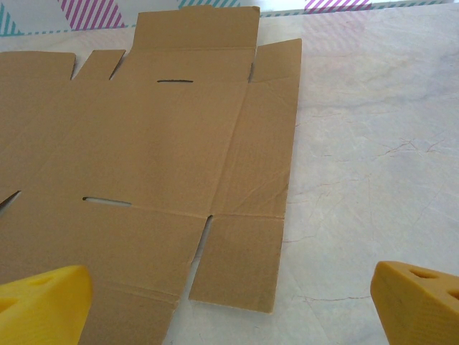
how far is the cardboard at x=177, y=139 in front of gripper along the direction its pointing
Measure in inches.
Approximately 6.1 in
Sideways, where's the cardboard at x=177, y=139 compared to the fingertips, in inches?
Left: 1.7 in
